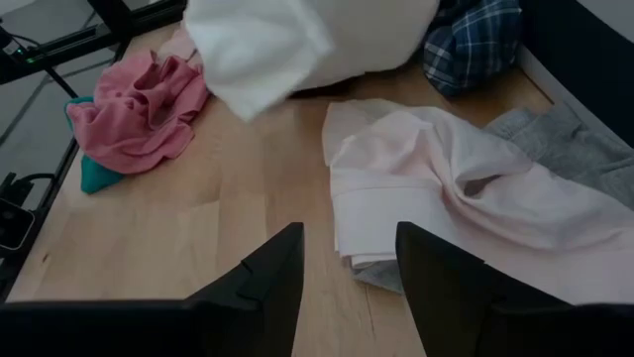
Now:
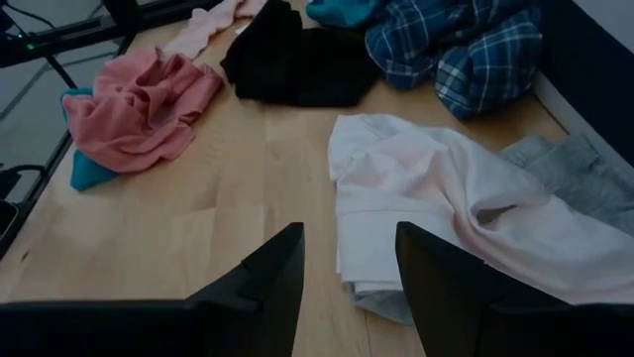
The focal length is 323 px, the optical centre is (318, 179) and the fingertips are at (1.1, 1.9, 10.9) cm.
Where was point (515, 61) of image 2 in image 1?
[496, 37]
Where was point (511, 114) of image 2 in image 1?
[498, 89]
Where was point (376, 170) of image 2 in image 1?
[366, 152]
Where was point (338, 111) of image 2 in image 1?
[330, 99]
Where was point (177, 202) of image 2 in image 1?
[181, 199]
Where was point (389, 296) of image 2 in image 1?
[387, 266]
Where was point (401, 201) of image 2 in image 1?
[391, 179]
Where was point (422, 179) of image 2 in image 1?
[409, 157]
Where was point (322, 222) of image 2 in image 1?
[320, 207]
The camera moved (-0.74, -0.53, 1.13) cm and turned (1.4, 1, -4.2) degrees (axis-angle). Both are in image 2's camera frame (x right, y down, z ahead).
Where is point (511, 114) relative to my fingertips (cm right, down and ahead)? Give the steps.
Same point in image 1: (498, 89)
Lens distortion: small
With the camera's turn undone = (498, 89) rotated by (-1.4, -1, 4.2) degrees = (495, 111)
Disparity in x = 495 - 511 = -16 px
Pixels from centre = 495 - 318 = 177 px
Depth = (focal length · move right - pixels from centre · move ahead) / disparity = (323 · (-0.74) - 177 · 1.13) / (-16) = (-239.02 - 200.01) / (-16) = -439.03 / (-16) = 27.4 cm
Right of the camera ≈ 16.6 cm
Down from the camera ≈ -5.5 cm
From the fingertips = (right, down, depth) - fingertips = (16.6, -5.5, 27.4) - (1.1, 1.9, 10.9) = (15.5, -7.4, 16.5) cm
Would closing now pinch that exact spot? no
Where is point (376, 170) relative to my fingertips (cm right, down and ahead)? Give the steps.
Same point in image 1: (366, 152)
Lens distortion: small
With the camera's turn undone = (366, 152) rotated by (-1.4, -1, 4.2) degrees = (362, 163)
Disparity in x = 362 - 376 = -14 px
Pixels from centre = 362 - 318 = 44 px
Depth = (focal length · move right - pixels from centre · move ahead) / disparity = (323 · (-0.74) - 44 · 1.13) / (-14) = (-239.02 - 49.72) / (-14) = -288.74 / (-14) = 20.6 cm
Right of the camera = (x - centre x) · depth / focal length = (376 - 318) · 20.6 / 323 = 3.7 cm
Down from the camera = (y - centre y) · depth / focal length = (170 - 179) · 20.6 / 323 = -0.6 cm
From the fingertips = (right, down, depth) - fingertips = (3.7, -0.6, 20.6) - (1.1, 1.9, 10.9) = (2.6, -2.5, 9.7) cm
Would closing now pinch that exact spot? no
